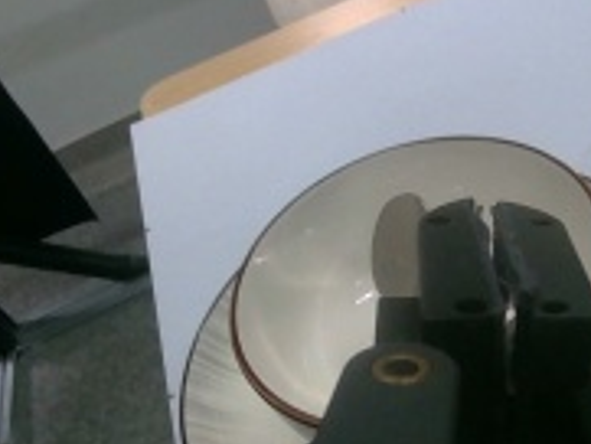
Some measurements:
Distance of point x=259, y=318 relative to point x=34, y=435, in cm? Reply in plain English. The Euclidean distance from point x=34, y=435 to point x=259, y=318 measures 123.2 centimeters.
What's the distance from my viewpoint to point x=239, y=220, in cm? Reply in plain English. Relative to the camera, point x=239, y=220 sits at a depth of 38.6 centimeters.
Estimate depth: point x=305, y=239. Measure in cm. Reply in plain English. The camera is separated from point x=305, y=239 by 24.7 centimeters.
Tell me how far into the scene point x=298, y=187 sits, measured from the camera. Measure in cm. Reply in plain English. Point x=298, y=187 sits 38.8 centimeters from the camera.
